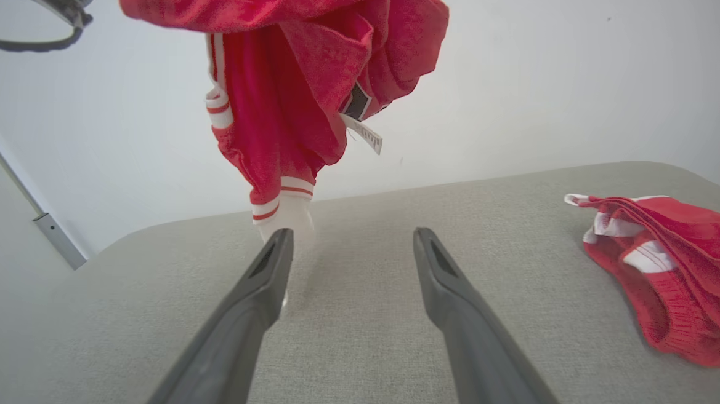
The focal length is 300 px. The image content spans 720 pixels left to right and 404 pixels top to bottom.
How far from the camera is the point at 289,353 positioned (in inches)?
10.22

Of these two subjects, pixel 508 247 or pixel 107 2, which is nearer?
pixel 508 247

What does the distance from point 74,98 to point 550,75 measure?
104.4cm

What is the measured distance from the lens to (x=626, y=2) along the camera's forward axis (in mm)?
453

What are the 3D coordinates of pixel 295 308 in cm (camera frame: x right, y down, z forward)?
(-6.4, 10.7, 29.8)

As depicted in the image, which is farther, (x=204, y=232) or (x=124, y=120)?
(x=124, y=120)

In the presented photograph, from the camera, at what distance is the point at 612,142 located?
0.55 meters

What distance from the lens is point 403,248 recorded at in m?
0.34

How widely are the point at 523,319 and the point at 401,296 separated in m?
0.10

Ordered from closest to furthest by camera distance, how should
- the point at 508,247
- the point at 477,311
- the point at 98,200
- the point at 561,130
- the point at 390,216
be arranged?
the point at 477,311 < the point at 508,247 < the point at 390,216 < the point at 561,130 < the point at 98,200

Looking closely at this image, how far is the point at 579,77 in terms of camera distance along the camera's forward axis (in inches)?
20.19

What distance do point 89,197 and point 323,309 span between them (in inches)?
36.53

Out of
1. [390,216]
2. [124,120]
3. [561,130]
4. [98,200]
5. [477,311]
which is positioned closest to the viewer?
[477,311]

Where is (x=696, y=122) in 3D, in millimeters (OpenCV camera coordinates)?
(616, -147, 510)

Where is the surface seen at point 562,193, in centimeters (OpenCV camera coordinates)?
(26.7, -1.1, 38.8)

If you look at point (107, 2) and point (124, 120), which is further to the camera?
point (124, 120)

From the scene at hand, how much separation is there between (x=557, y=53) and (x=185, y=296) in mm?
679

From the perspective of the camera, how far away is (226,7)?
0.395ft

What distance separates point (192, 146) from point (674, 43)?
0.96 m

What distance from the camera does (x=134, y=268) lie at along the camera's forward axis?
45.3cm

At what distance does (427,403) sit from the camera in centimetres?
20.6

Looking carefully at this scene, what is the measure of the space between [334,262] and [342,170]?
0.35 m

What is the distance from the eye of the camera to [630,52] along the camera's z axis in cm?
48.3
